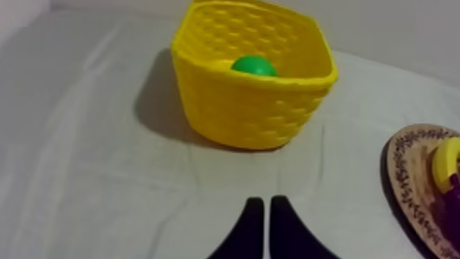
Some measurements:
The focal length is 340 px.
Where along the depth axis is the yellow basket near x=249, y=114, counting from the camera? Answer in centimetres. In camera coordinates, the yellow basket near x=249, y=114 has a depth of 35.9 centimetres.
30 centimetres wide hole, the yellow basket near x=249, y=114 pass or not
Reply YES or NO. YES
